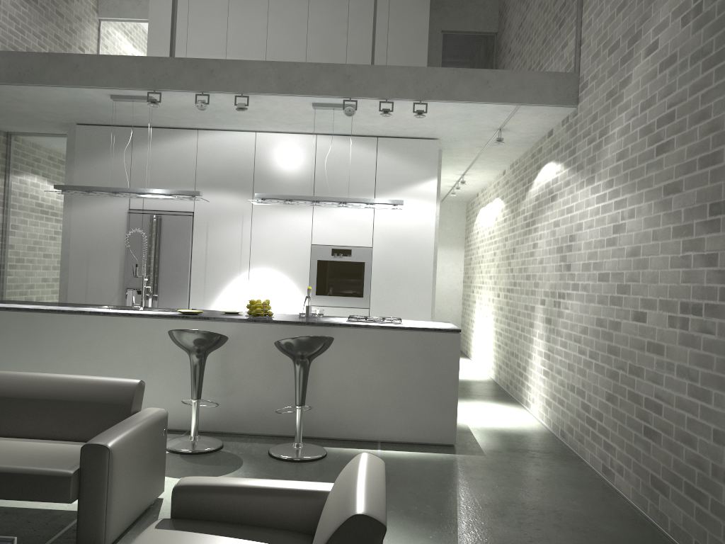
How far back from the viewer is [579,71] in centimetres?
563

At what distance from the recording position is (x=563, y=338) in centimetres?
574

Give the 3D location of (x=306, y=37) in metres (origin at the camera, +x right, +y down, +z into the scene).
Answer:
(-0.84, -3.49, 9.35)

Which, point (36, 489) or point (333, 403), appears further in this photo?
point (333, 403)

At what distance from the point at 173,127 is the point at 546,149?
420cm

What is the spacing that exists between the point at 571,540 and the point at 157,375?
11.4 ft

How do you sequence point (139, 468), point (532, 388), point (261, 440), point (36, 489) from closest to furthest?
point (36, 489) < point (139, 468) < point (261, 440) < point (532, 388)

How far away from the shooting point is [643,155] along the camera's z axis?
415cm

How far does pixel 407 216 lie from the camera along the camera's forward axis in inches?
282

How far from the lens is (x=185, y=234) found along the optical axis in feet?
23.6

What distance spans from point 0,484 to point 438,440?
3308 mm

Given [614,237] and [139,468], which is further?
[614,237]

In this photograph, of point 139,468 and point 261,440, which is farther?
point 261,440

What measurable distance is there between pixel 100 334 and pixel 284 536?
3.57 m

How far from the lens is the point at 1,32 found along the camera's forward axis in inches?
304

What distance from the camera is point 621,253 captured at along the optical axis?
14.6 feet

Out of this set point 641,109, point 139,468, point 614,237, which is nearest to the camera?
point 139,468

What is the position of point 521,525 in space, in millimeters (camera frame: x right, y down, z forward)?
(912, 1452, 3603)

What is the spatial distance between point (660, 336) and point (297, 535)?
2543mm

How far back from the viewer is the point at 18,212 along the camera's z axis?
795cm

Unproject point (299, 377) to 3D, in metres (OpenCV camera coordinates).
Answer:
(-0.48, 0.80, 4.77)

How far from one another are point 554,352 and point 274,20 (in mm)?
6454

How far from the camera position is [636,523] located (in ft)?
12.2
